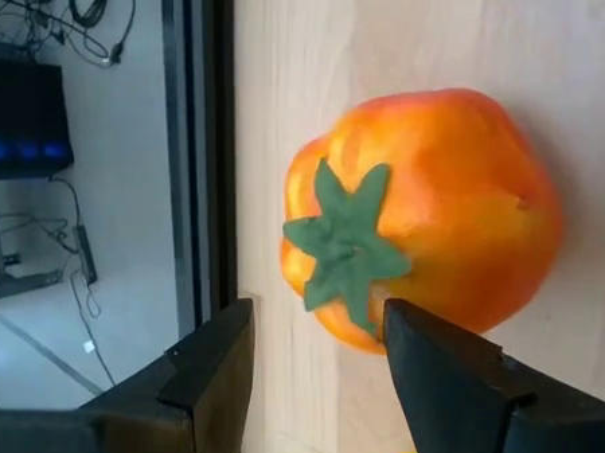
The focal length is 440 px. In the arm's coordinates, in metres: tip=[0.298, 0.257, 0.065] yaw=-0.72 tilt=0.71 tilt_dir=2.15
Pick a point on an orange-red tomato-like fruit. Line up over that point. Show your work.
Orange-red tomato-like fruit: at (472, 219)
Where the gripper would land: (351, 310)
Offset right in the image ≈ 0.026 m
Offset up in the image ≈ 0.026 m
Image right, in the arm's axes = (cos(yaw), sin(yaw)) = (cos(-0.72), sin(-0.72)) = (0.752, -0.659)
Image up, in the arm's axes = (-sin(yaw), cos(yaw)) = (0.659, 0.752)
Move = offset right × image right + offset up × image up = 0.026 × (0.752, -0.659) + 0.026 × (0.659, 0.752) = (0.037, 0.002) m
Goal = tip + move = (0.298, 0.257) + (0.037, 0.002) = (0.335, 0.259) m
Length of the move = √(0.037² + 0.002²) = 0.037 m
Lined up before the move (within 0.02 m)? 0.037 ≥ 0.02, so no
